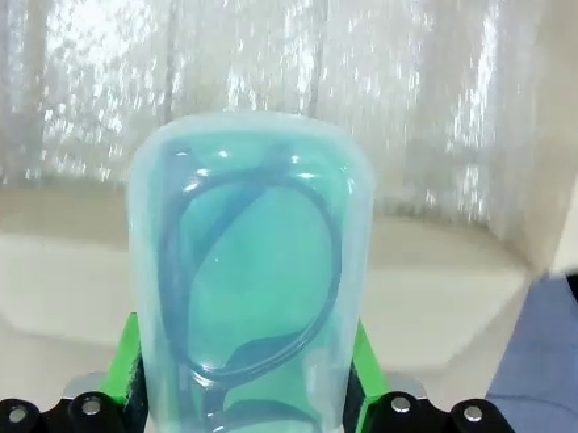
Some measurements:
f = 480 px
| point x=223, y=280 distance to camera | 4.4 inches |
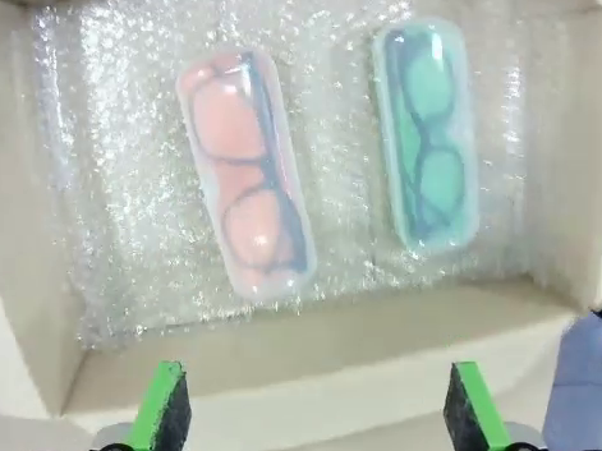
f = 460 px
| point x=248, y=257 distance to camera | 12.4 inches |
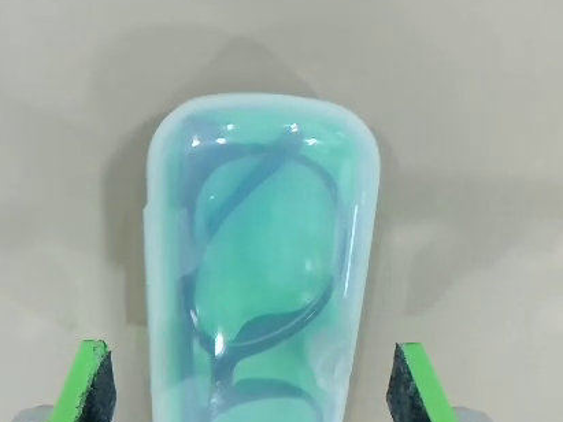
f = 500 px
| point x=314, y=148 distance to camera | 5.8 inches |
